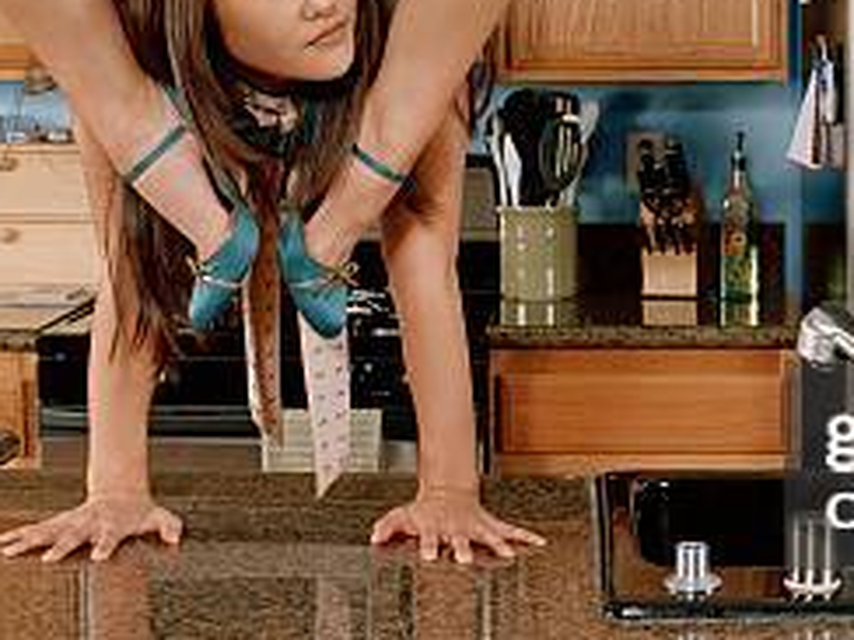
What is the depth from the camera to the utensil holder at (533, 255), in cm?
390.8
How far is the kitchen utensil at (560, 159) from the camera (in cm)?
393.8
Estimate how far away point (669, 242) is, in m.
3.986
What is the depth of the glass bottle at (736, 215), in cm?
392.8
